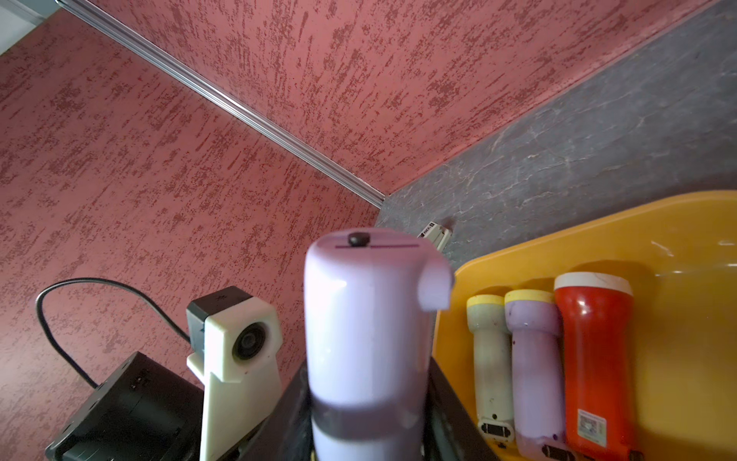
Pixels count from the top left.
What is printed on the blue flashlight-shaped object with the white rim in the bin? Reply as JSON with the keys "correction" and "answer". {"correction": "The flashlight-shaped object with the white rim is red, not blue.", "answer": "It has a small pale label near its lower end, but the print can't be read."}
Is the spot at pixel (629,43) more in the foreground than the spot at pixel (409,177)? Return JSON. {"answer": true}
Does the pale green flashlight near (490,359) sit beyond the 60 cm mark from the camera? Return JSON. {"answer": false}
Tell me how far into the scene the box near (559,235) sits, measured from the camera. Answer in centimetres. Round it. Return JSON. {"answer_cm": 21}
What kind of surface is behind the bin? It is a mottled grey surface bordered by speckled red panels.
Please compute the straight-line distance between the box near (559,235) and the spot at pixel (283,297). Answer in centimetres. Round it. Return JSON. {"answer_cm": 67}
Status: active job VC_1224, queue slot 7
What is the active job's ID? VC_1224
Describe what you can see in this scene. A dark gripper holds a pale lavender cylindrical object up close to the camera. Behind it is a yellow-orange bin with several flashlight-shaped objects in it, one of them red with a white rim. Speckled red panels rise in the background, and a small white and black camera-like device with a cable is on the left.
